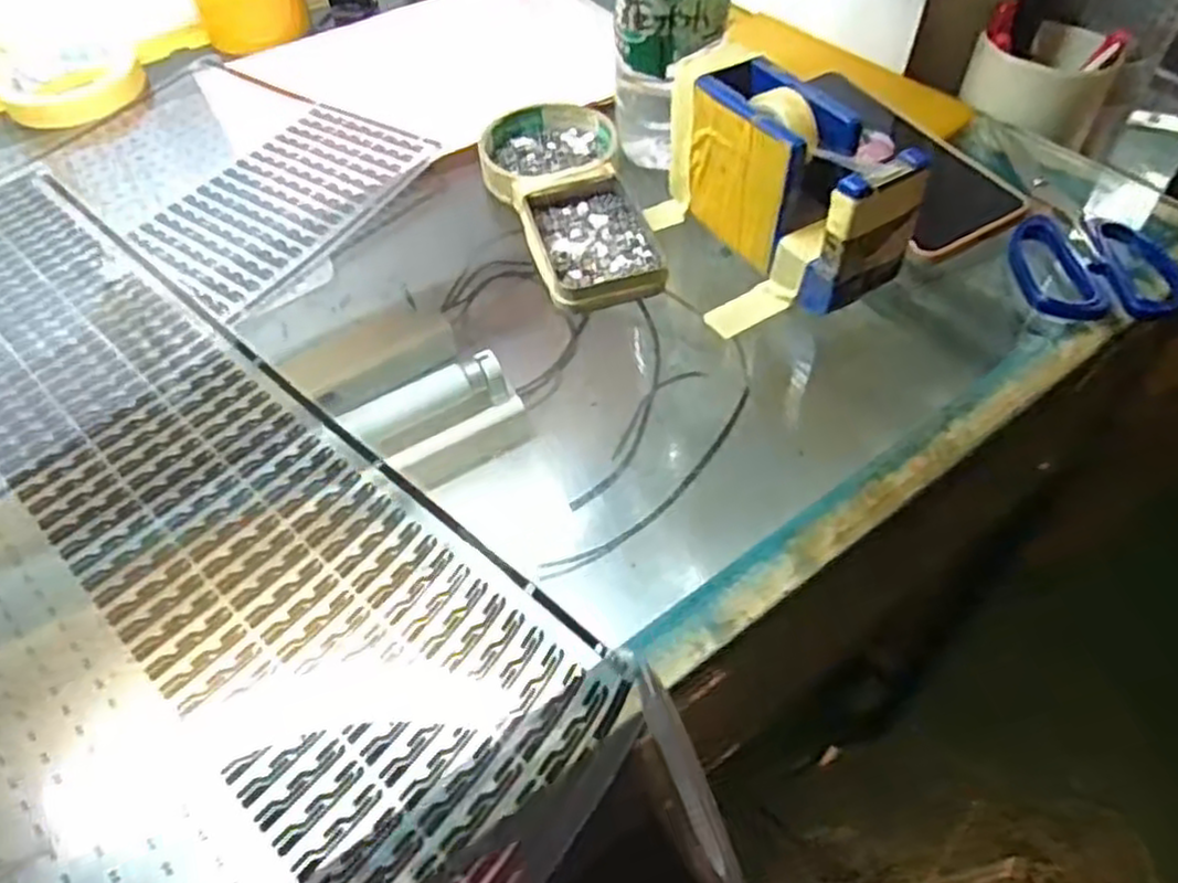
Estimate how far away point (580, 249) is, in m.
0.432
